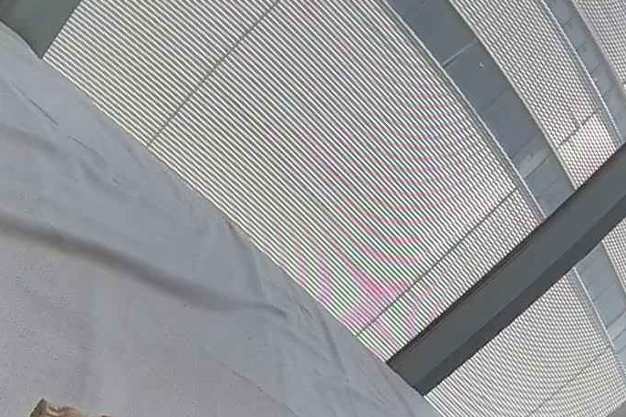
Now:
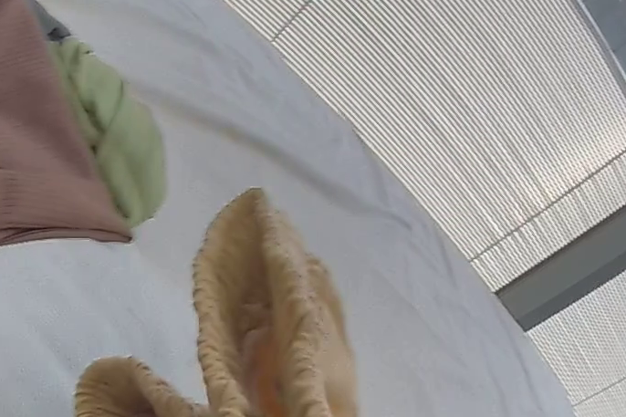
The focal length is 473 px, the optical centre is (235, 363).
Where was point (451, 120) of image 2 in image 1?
[326, 198]
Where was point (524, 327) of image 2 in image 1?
[423, 391]
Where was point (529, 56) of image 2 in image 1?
[397, 126]
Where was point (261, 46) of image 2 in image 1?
[124, 140]
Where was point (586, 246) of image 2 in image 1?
[474, 304]
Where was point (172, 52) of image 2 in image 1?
[0, 155]
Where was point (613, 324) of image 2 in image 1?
[512, 374]
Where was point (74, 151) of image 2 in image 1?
out of view
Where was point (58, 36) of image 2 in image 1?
out of view
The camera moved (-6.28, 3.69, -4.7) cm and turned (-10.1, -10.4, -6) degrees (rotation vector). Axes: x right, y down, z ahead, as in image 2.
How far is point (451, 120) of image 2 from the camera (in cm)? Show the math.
Match in image 1: (326, 198)
Lens distortion: too large to triangulate
Depth by eye ~ 107.3 cm
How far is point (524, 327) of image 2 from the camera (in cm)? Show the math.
Match in image 1: (423, 391)
Lens distortion: too large to triangulate
Depth by eye ~ 131.9 cm
